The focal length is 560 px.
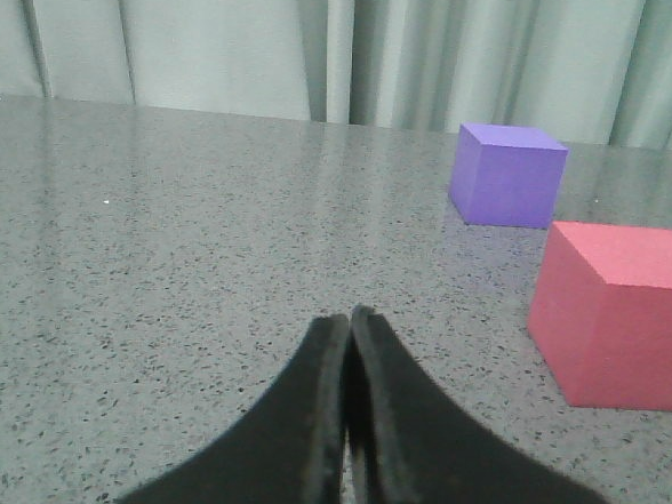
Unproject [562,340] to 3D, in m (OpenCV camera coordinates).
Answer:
(0.098, 0.038, 0.244)

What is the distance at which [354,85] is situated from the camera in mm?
643

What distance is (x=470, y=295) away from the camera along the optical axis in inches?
12.19

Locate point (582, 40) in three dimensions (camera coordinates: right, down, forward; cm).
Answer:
(27.1, -23.2, 60.5)

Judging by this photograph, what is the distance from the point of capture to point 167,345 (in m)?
0.25

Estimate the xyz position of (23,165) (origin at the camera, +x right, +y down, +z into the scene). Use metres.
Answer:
(-0.238, -0.067, 0.433)

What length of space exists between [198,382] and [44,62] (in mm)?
515

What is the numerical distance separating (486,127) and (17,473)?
1.178 feet

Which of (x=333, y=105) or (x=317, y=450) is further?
(x=333, y=105)

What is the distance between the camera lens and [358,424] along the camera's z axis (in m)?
0.10

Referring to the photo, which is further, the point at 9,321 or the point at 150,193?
the point at 150,193

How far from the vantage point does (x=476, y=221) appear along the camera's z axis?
0.40 metres

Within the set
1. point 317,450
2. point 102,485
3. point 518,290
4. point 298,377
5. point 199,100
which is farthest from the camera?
point 199,100

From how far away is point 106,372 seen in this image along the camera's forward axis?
232 mm

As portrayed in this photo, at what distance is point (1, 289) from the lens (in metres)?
0.28

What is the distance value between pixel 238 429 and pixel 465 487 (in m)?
0.03

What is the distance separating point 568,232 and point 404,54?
1.376 feet

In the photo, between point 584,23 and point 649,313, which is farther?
point 584,23

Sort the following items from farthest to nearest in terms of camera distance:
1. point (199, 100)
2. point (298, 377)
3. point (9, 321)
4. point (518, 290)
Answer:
point (199, 100) > point (518, 290) > point (9, 321) > point (298, 377)

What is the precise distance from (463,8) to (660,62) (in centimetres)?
22.8

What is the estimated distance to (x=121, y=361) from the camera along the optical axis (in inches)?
9.40

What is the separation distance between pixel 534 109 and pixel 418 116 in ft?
0.45

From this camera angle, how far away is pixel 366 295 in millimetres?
301
